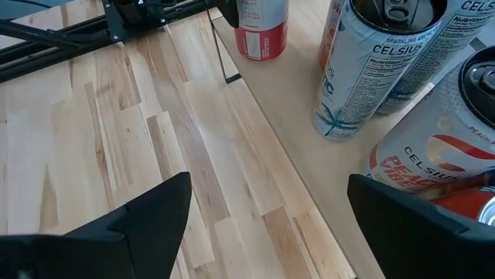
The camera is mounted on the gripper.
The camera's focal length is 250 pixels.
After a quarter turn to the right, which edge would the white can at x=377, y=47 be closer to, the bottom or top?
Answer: bottom
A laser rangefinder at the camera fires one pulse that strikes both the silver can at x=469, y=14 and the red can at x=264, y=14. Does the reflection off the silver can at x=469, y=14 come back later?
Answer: no
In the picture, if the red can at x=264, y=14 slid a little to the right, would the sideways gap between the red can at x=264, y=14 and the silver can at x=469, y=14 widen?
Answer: no
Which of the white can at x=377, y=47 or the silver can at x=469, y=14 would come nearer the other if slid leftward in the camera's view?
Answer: the silver can
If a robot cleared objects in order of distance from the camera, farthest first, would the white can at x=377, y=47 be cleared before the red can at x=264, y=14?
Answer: no
